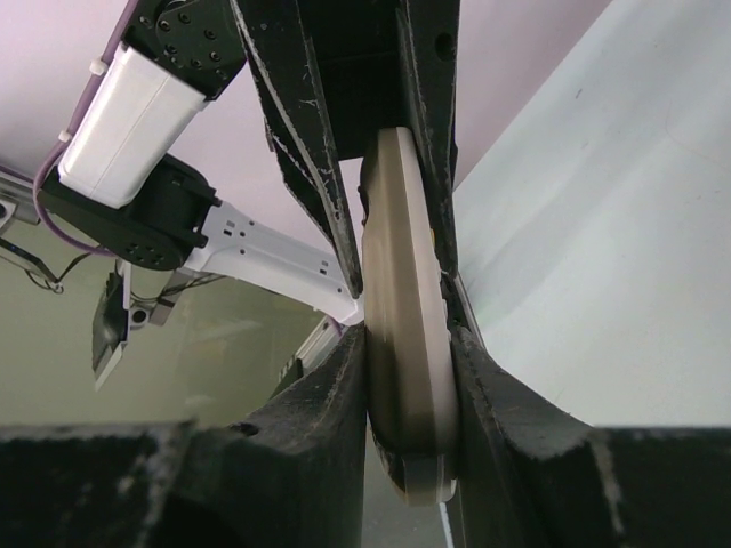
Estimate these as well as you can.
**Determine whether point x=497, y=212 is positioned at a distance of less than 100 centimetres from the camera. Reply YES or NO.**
YES

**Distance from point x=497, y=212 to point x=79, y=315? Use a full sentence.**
Point x=79, y=315 and point x=497, y=212 are 78.5 centimetres apart.

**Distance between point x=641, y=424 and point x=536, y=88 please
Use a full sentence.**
distance from point x=641, y=424 to point x=536, y=88 is roughly 55.6 centimetres

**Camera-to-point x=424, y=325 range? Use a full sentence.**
The depth of point x=424, y=325 is 12.0 centimetres.

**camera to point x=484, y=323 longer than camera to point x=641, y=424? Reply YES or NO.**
YES

